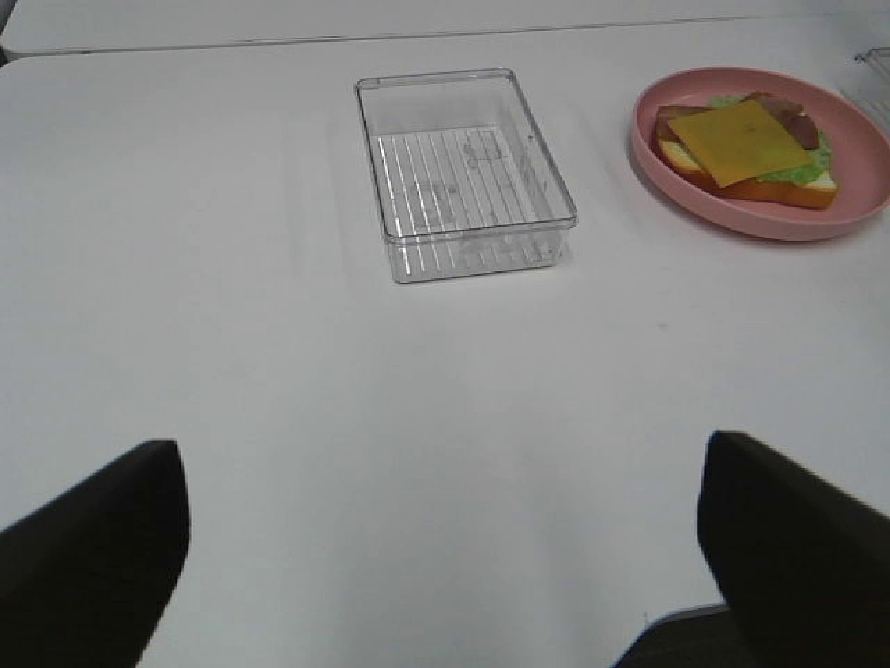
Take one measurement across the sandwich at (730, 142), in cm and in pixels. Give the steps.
Actual span ≈ 13.7 cm
Opposite edges: (654, 133), (830, 155)
Span in pixels = √((830 − 654)² + (155 − 133)²) = 177 px
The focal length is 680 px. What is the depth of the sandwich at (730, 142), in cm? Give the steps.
Distance from the camera = focal length × actual span / span in pixels = 680 × 13.7 / 177 = 52.6 cm
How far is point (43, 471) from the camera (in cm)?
38.3
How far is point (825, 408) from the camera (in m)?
0.43
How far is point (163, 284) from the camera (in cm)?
47.4
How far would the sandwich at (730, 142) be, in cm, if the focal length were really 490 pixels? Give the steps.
Distance from the camera = focal length × actual span / span in pixels = 490 × 13.7 / 177 = 37.9 cm
